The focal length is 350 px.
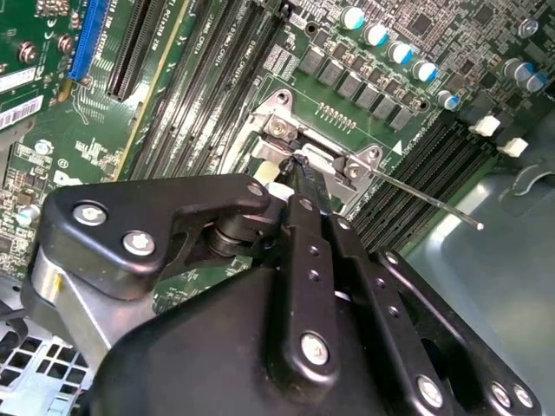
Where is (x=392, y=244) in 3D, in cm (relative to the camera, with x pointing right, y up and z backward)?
(7.1, -2.4, -21.1)

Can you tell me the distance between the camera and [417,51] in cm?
15.5

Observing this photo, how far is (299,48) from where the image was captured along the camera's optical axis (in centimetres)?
15.4

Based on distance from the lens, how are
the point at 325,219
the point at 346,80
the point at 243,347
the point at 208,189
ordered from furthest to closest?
the point at 346,80 > the point at 325,219 > the point at 208,189 > the point at 243,347

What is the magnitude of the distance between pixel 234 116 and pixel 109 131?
0.211 feet

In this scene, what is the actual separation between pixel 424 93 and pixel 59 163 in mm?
190

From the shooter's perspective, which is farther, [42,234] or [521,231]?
[521,231]

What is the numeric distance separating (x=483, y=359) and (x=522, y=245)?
94 mm

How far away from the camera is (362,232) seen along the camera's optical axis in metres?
0.206

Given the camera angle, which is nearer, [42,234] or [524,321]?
[42,234]

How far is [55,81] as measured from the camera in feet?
0.455

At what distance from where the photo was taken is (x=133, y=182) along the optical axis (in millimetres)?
88

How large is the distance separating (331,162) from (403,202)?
5.1cm

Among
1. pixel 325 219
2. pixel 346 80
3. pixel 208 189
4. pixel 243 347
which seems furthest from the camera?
pixel 346 80

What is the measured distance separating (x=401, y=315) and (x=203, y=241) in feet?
0.211

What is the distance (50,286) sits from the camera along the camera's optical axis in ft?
0.244

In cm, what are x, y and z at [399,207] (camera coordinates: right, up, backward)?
(7.0, -0.1, -19.7)

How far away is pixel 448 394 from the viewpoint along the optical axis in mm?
69

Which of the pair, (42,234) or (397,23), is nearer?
(42,234)

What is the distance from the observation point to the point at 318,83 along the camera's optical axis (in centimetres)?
16.2

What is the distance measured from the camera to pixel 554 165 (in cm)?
16.0

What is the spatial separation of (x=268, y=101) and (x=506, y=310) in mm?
146

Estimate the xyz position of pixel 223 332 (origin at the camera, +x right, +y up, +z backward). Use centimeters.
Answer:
(-1.0, -2.5, -6.8)
